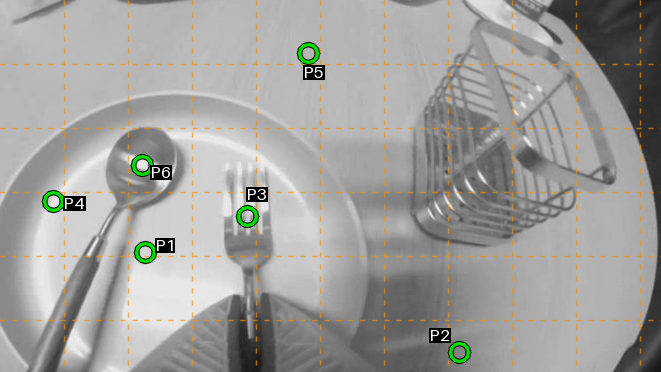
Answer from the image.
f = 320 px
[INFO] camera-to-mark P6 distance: 17 centimeters
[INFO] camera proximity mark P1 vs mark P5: mark P1
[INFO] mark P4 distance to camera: 15 centimeters
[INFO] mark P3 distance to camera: 17 centimeters
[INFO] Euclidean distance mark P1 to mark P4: 8 centimeters
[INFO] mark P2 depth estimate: 17 centimeters
